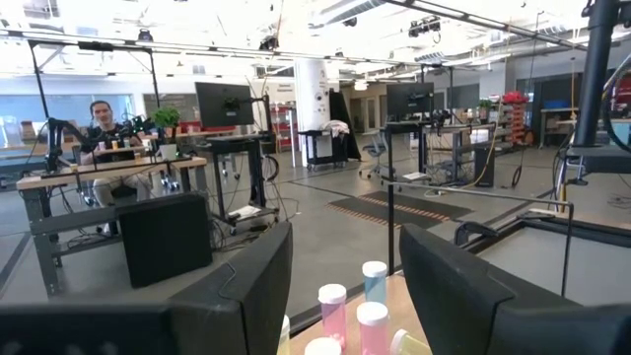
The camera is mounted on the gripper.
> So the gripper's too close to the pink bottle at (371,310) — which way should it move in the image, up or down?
up
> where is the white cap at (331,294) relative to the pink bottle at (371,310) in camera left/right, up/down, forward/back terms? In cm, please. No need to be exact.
3 cm left / 0 cm up / 4 cm forward
